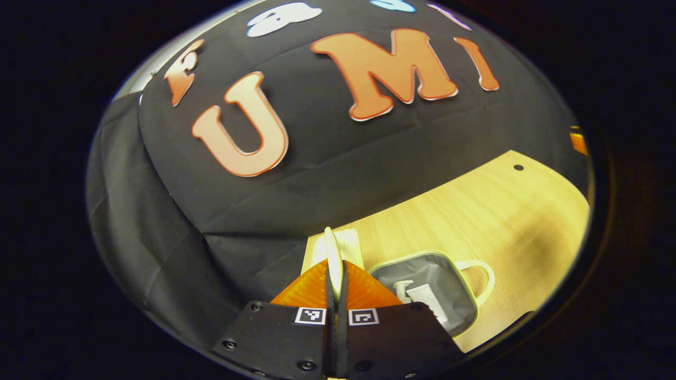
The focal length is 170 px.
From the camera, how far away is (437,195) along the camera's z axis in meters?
0.55

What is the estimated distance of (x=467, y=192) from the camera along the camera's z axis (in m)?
0.46

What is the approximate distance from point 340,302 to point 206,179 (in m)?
0.65

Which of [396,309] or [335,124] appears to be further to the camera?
[335,124]

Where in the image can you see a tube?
[434, 303]

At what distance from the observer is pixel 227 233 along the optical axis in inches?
24.53

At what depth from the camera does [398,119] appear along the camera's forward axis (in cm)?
40.0

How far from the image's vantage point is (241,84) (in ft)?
1.01

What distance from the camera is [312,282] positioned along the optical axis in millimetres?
100

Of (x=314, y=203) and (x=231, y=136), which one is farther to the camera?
(x=314, y=203)

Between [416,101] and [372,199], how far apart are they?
0.40 metres

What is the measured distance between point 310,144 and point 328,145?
0.159 ft

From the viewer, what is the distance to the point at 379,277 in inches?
14.23

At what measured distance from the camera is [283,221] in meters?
0.62

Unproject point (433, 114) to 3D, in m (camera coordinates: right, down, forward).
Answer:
(0.269, -0.252, 0.364)

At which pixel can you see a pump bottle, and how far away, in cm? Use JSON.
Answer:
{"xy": [402, 288], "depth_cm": 29.9}

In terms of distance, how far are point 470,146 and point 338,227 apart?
611 millimetres

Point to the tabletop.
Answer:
(507, 206)

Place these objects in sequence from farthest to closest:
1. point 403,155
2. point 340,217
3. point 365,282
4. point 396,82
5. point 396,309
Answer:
point 340,217 → point 403,155 → point 396,82 → point 365,282 → point 396,309

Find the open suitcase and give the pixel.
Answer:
(465, 321)

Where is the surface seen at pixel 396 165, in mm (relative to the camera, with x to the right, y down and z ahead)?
(186, -100, 497)
